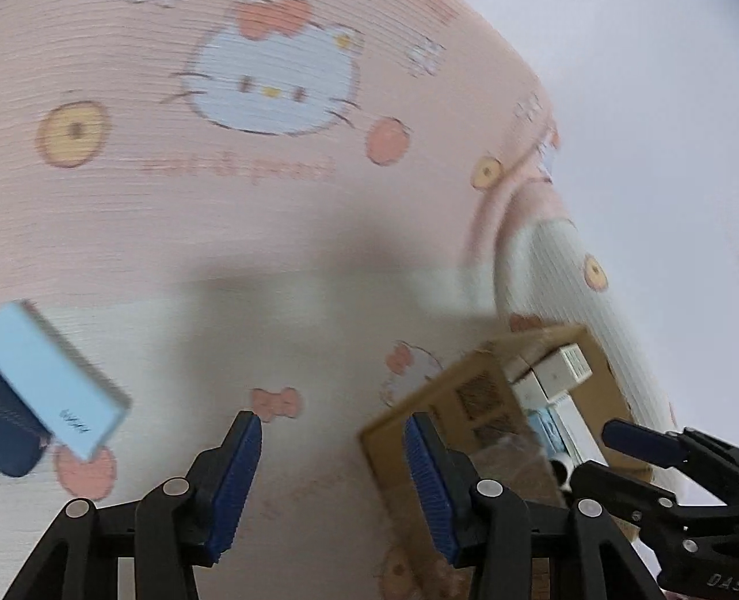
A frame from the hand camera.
Operator: Say the depth of the point at (186,365).
Robot: 30.9 cm
Operator: checking depth order, the point at (536,153) or the point at (134,104) nearer the camera?
Robot: The point at (134,104)
Operator: Work out how far the point at (392,259) is from the camera's viewpoint.
Robot: 52.3 cm
Operator: Distance from the point at (474,81) to the point at (536,153)?
Robot: 19.8 cm
Operator: Does the point at (474,81) appear closer to the camera than the point at (523,156) in this picture?
Robot: Yes
Operator: Give the depth of the point at (117,81) relative to the camera.
Robot: 20.3 cm
